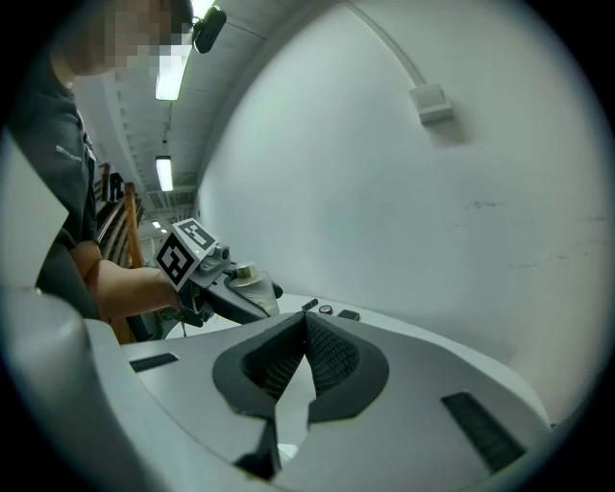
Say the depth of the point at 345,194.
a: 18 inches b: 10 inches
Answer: a
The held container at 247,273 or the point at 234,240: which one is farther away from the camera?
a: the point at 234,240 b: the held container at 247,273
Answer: a
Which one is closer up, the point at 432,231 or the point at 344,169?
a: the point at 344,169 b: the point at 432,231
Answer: b
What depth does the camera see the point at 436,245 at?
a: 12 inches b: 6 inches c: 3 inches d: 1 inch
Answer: a
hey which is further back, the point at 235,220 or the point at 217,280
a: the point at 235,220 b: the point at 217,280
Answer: a
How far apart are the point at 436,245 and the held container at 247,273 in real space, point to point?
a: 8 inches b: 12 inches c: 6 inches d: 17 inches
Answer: d
